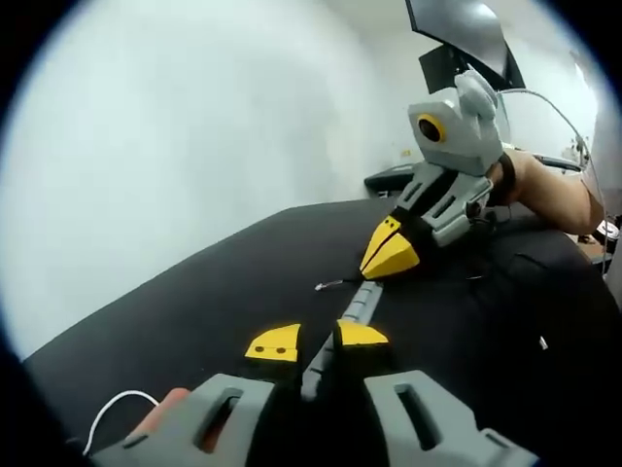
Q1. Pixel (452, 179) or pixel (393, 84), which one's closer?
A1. Pixel (452, 179) is the nearer one.

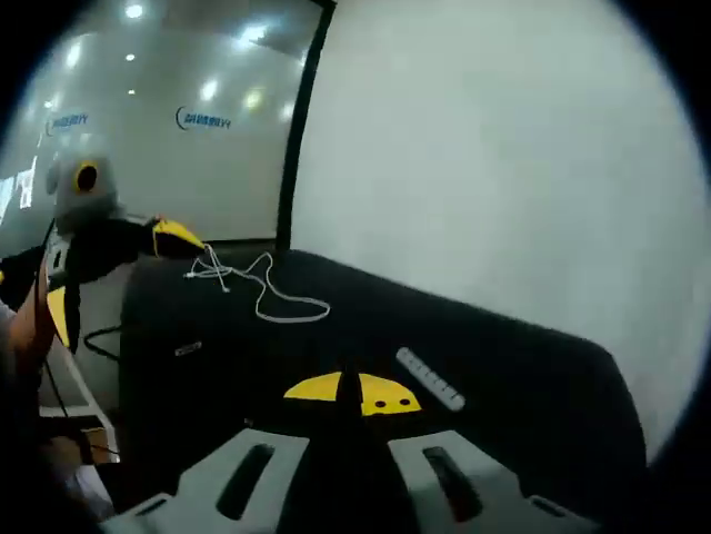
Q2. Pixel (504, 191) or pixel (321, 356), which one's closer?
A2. Pixel (321, 356) is the nearer one.

